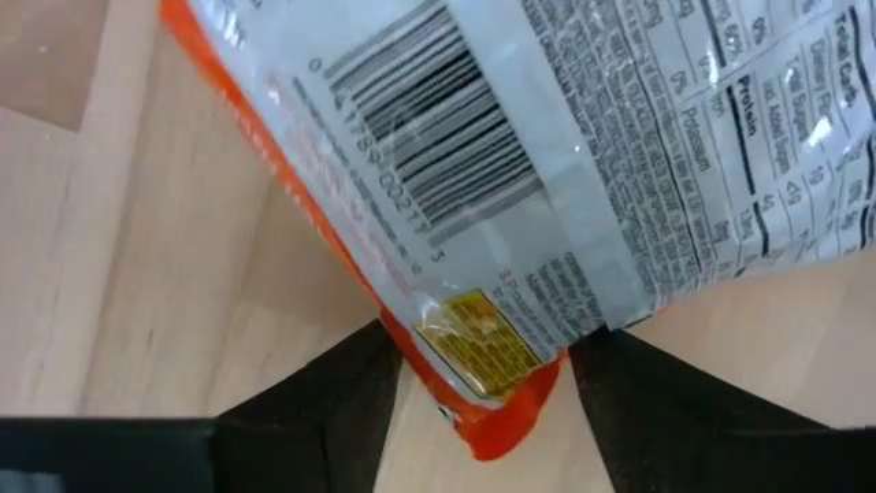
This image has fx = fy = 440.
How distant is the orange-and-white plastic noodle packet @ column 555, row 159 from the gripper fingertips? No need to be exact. about 0.05 m
